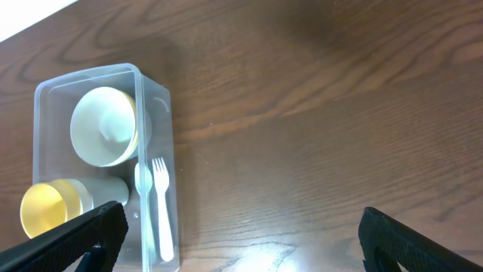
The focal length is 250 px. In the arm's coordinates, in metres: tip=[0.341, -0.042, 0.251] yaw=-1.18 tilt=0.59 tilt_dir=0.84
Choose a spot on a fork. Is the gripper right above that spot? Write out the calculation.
Fork: at (161, 176)
Where the gripper would land: (292, 177)
Offset right in the picture: about -0.182 m
Offset up in the picture: about 0.000 m
Picture right, in the arm's axes = (cos(yaw), sin(yaw)) = (cos(-1.18), sin(-1.18)) = (0.381, -0.925)
Picture up, in the arm's axes = (-sin(yaw), cos(yaw)) = (0.925, 0.381)
Move = offset right * picture right + offset up * picture up = -0.182 * (0.381, -0.925) + 0.000 * (0.925, 0.381) = (-0.069, 0.168) m
New position = tip + move = (0.341, -0.042) + (-0.069, 0.168) = (0.272, 0.126) m
Distance to move = sqrt((-0.069)^2 + 0.168^2) = 0.182 m
Lined up (within 0.02 m)? 0.182 >= 0.02, so no
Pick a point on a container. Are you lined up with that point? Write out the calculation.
Container: at (59, 91)
Where the gripper would land: (292, 177)
Offset right in the picture: about -0.327 m
Offset up in the picture: about 0.124 m
Picture right, in the arm's axes = (cos(yaw), sin(yaw)) = (cos(-1.18), sin(-1.18)) = (0.381, -0.925)
Picture up, in the arm's axes = (-sin(yaw), cos(yaw)) = (0.925, 0.381)
Move = offset right * picture right + offset up * picture up = -0.327 * (0.381, -0.925) + 0.124 * (0.925, 0.381) = (-0.010, 0.350) m
New position = tip + move = (0.341, -0.042) + (-0.010, 0.350) = (0.331, 0.308) m
Distance to move = sqrt((-0.010)^2 + 0.350^2) = 0.350 m
Lined up (within 0.02 m)? 0.350 >= 0.02, so no
